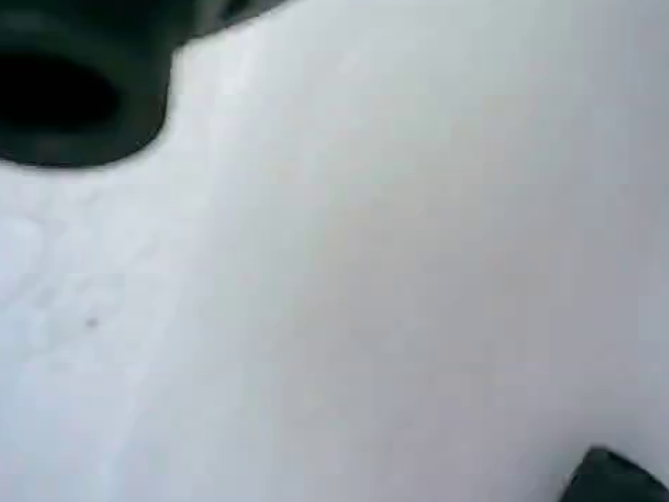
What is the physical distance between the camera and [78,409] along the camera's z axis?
244 millimetres

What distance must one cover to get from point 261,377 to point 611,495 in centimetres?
14.1

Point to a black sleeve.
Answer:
[42, 89]

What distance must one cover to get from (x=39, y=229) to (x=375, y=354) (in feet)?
0.47

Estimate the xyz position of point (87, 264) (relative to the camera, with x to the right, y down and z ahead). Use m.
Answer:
(-0.098, 0.005, 0.254)

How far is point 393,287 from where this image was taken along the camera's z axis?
26.3 cm

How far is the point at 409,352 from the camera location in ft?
0.85

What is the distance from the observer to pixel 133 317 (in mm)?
252

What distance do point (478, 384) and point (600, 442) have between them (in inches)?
2.18

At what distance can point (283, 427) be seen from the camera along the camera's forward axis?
24.9 cm

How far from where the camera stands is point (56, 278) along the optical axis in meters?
0.25

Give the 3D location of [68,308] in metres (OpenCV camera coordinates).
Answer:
(-0.103, 0.022, 0.250)

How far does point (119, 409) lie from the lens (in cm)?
24.5

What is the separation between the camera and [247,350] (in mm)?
253

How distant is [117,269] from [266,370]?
0.07 metres
